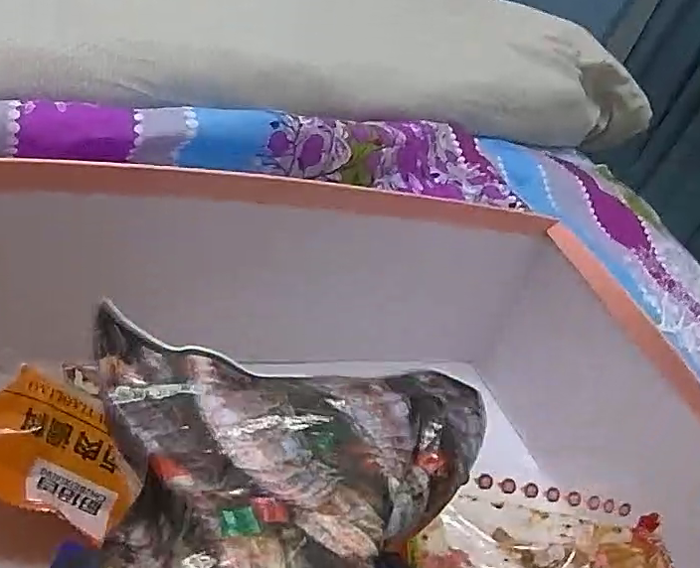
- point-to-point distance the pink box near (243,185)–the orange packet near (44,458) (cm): 14
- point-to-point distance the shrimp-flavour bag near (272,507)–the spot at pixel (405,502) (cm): 3
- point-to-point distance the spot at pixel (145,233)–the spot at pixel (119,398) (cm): 16
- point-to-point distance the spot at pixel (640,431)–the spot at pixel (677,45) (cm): 227
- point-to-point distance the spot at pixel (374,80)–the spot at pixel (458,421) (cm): 54
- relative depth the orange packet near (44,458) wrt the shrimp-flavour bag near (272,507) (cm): 12
